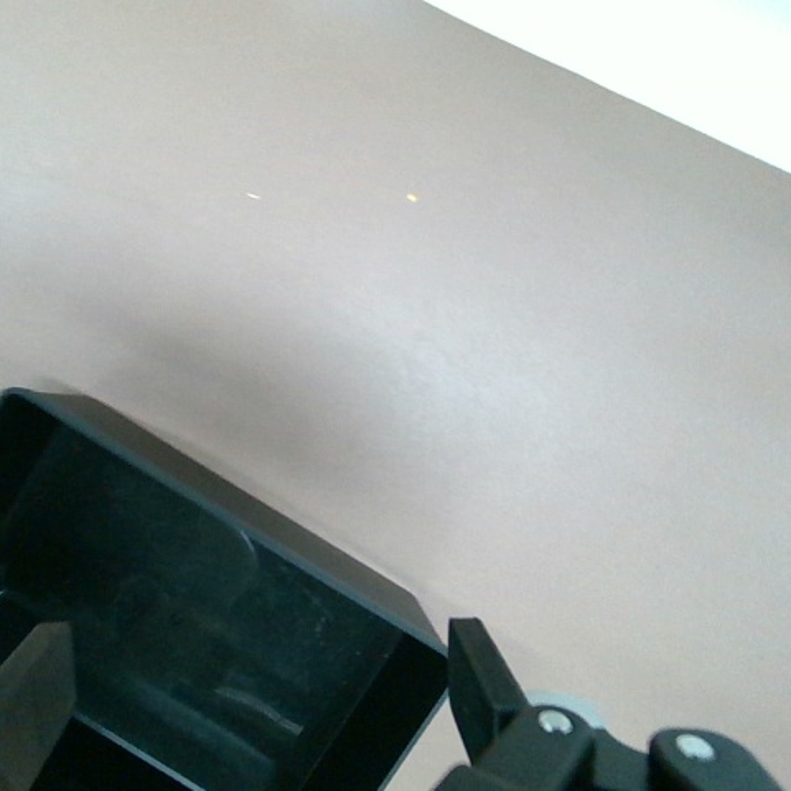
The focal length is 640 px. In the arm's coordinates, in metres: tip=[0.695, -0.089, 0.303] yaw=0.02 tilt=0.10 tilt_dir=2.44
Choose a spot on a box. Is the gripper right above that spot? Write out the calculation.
Box: at (251, 659)
Going straight down, the gripper lands at: (316, 455)
Offset right in the image ≈ -0.050 m
Offset up in the image ≈ -0.154 m
Image right, in the arm's axes = (cos(yaw), sin(yaw)) = (cos(0.02), sin(0.02)) = (1.000, 0.020)
Image up, in the arm's axes = (-sin(yaw), cos(yaw)) = (-0.020, 1.000)
Move = offset right · image right + offset up · image up = -0.050 · (1.000, 0.020) + (-0.154) · (-0.020, 1.000) = (-0.047, -0.155) m
Target = tip + move = (0.695, -0.089) + (-0.047, -0.155) = (0.648, -0.244) m
Distance to move = √((-0.047)² + (-0.155)²) = 0.162 m
Lined up (within 0.02 m)? 0.162 ≥ 0.02, so no
